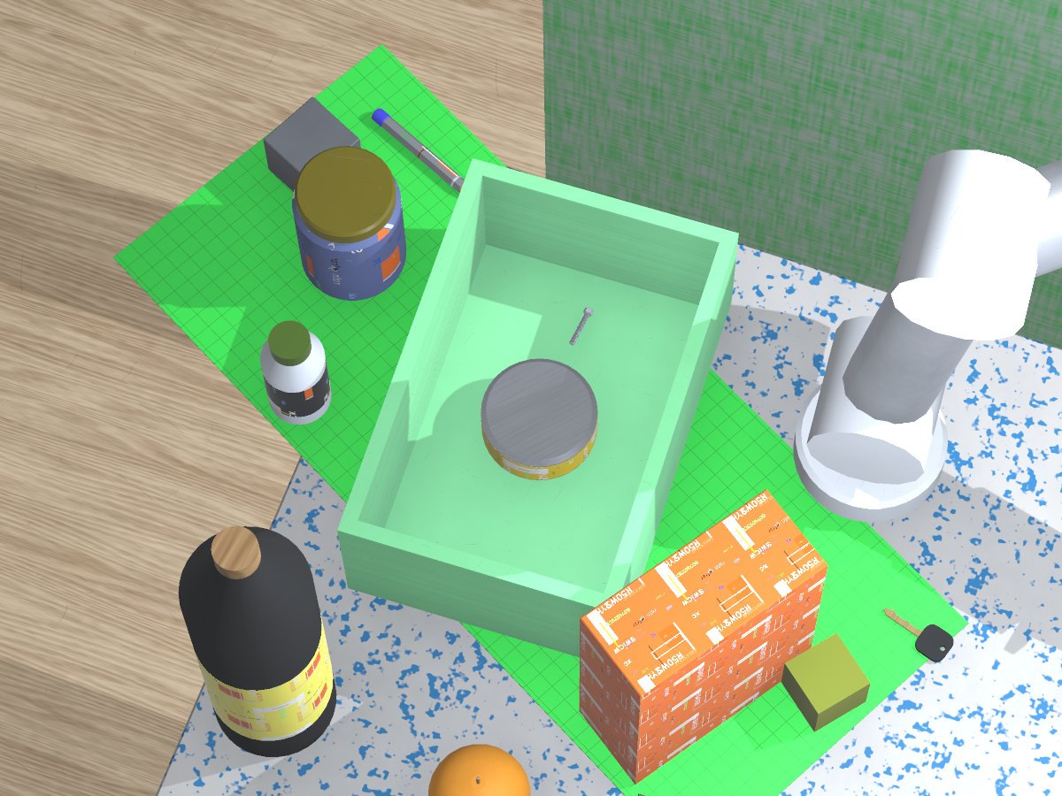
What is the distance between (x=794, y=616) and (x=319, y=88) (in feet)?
4.805

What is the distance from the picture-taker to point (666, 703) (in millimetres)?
2266

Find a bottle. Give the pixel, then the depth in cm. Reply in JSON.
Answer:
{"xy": [259, 639], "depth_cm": 219.0}

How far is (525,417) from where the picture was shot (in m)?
2.465

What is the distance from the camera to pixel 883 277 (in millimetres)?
3141

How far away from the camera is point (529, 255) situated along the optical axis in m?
2.550

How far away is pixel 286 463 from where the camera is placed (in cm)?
345.7

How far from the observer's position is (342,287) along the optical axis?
2.518 meters

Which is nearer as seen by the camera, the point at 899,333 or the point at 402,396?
the point at 899,333

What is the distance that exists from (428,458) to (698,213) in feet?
2.429

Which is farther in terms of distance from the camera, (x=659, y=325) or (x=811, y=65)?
(x=811, y=65)

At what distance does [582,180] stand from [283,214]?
2.173ft

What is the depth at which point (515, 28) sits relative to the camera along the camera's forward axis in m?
3.646

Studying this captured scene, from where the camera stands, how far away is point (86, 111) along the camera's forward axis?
11.856ft

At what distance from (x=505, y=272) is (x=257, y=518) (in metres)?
0.947

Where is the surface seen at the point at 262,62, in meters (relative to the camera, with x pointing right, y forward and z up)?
(-0.287, 3.634, 0.359)

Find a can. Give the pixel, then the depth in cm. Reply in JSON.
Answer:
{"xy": [539, 419], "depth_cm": 246.4}

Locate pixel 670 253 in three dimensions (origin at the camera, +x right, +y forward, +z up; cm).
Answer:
(10.1, 246.9, 10.5)

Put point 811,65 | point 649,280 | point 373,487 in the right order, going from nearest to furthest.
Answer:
point 373,487
point 649,280
point 811,65
